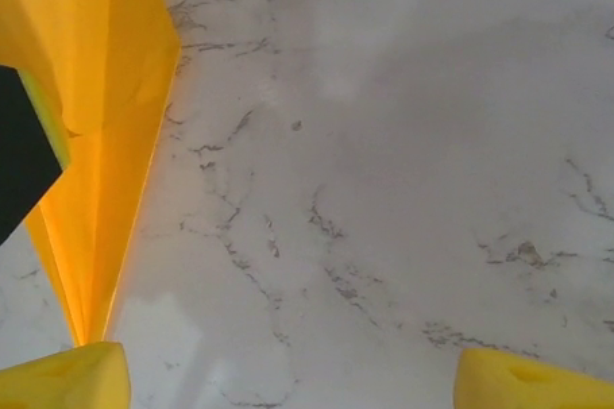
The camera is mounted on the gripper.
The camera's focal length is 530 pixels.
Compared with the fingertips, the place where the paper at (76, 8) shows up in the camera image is higher.
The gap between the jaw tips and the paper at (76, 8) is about 7.7 inches.
